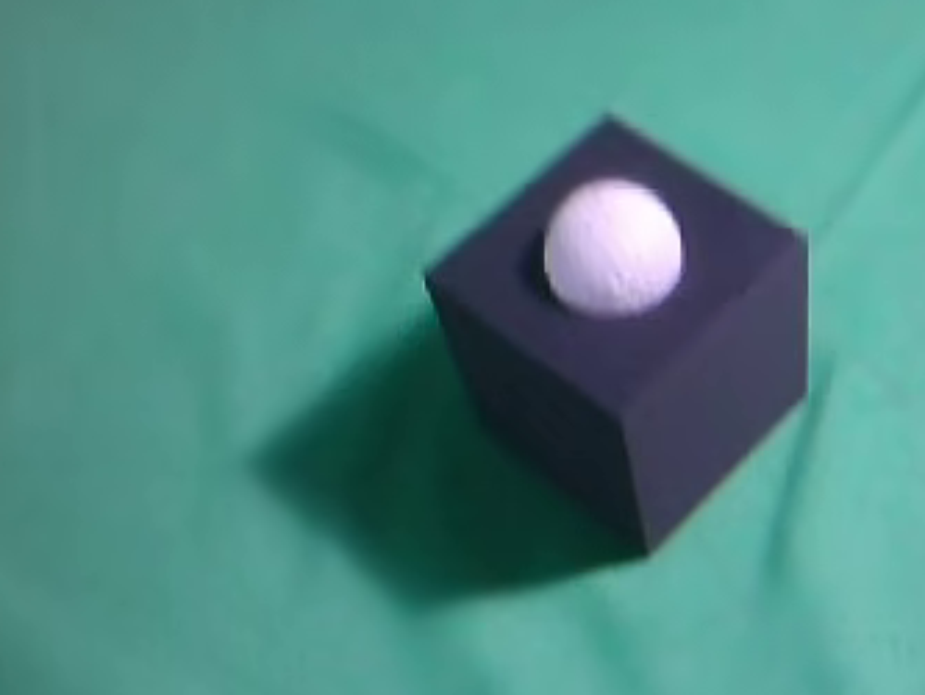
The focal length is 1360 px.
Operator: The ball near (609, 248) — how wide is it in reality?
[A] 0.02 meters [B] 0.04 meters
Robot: B
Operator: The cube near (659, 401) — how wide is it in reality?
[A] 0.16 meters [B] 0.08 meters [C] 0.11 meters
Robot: C
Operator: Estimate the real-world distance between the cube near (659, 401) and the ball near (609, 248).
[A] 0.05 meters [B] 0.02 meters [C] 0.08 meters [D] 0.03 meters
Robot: A
